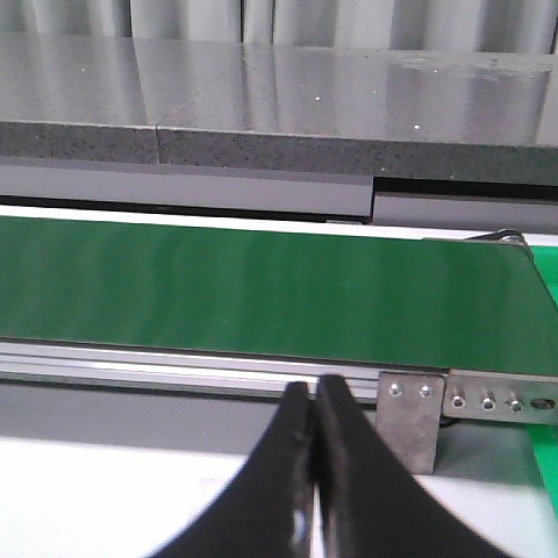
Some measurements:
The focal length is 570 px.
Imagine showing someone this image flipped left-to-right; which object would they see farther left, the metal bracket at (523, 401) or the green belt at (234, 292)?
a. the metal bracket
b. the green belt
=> a.
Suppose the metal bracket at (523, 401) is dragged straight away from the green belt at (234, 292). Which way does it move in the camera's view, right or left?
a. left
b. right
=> b.
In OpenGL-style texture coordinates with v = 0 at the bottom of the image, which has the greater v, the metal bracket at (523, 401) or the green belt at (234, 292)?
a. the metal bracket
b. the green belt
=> b.
